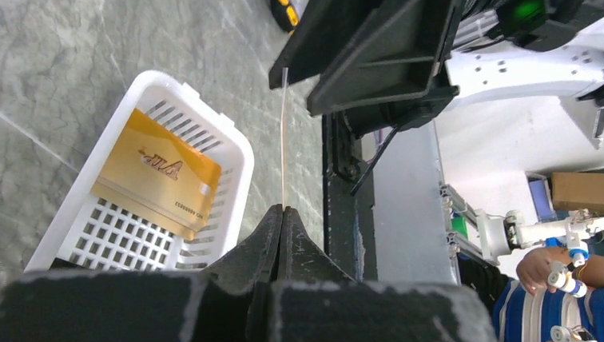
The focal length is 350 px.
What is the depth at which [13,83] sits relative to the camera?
0.19 m

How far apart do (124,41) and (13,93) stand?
0.09m

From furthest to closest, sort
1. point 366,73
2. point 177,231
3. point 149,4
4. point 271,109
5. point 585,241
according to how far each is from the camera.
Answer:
point 585,241 > point 271,109 > point 149,4 > point 177,231 > point 366,73

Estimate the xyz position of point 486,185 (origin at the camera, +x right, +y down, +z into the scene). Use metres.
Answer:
(1.234, 0.099, 2.307)

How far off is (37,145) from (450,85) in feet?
1.31

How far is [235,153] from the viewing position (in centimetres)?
27.4

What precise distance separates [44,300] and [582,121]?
767mm

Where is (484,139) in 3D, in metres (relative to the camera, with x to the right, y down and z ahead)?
(0.924, -0.159, 1.744)

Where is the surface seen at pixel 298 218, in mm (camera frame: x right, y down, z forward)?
(-1, 18, 128)

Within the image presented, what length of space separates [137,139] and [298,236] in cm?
16.6

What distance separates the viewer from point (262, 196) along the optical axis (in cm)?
33.8

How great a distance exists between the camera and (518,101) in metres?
1.38

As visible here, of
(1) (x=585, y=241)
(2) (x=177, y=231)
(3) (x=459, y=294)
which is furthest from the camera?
(1) (x=585, y=241)

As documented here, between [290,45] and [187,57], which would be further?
[187,57]

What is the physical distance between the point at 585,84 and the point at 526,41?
208 millimetres

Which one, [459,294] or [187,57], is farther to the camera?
[187,57]

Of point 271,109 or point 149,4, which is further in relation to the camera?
point 271,109

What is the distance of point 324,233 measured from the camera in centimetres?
41.4

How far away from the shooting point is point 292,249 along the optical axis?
95mm

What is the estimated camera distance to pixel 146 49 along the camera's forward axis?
10.66 inches

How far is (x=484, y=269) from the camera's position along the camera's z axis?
3.368 feet

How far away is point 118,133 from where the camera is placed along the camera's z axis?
0.642 feet

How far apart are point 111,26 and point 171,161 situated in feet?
0.36
